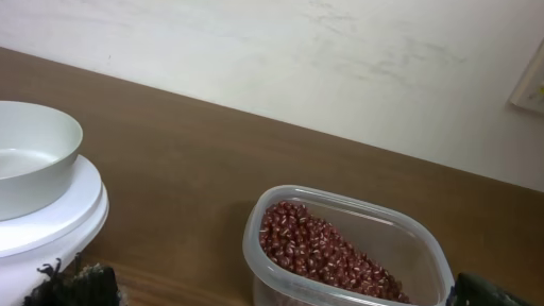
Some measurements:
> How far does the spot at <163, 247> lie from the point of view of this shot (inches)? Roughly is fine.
13 in
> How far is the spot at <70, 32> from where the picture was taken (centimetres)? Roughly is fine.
61 cm
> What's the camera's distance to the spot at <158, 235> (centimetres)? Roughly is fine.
33 cm
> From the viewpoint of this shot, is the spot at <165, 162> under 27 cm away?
no
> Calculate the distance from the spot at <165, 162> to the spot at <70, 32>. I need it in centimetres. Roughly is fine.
35 cm
